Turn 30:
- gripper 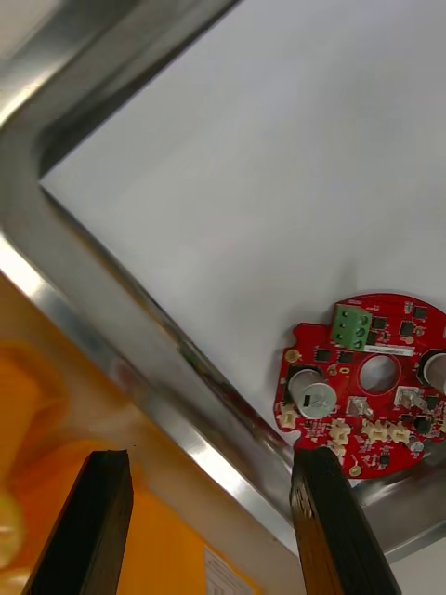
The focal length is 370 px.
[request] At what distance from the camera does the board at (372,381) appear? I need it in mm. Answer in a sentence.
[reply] The distance from the camera to the board at (372,381) is 166 mm.
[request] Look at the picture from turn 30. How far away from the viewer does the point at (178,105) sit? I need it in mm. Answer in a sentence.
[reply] Along the camera's viewing axis, the point at (178,105) is 128 mm out.
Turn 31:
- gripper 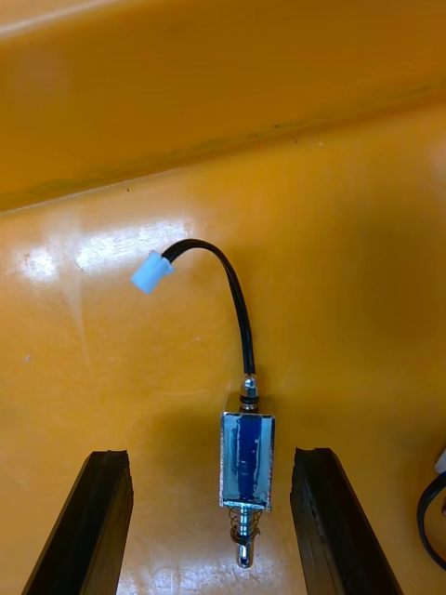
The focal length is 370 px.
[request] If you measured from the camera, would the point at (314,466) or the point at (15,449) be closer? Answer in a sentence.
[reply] The nearer to the camera, of the point at (314,466) and the point at (15,449), is the point at (314,466).
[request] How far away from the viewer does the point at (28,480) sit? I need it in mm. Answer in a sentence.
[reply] The depth of the point at (28,480) is 127 mm.
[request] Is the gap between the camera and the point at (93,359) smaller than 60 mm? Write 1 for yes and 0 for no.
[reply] 0
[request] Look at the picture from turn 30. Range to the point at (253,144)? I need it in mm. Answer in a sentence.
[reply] The point at (253,144) lies at roughly 134 mm from the camera.
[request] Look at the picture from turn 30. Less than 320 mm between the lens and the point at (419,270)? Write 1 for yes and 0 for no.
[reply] 1
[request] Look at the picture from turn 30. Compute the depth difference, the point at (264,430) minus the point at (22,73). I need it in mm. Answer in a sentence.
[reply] The front-to-back separation from the point at (22,73) back to the point at (264,430) is 77 mm.
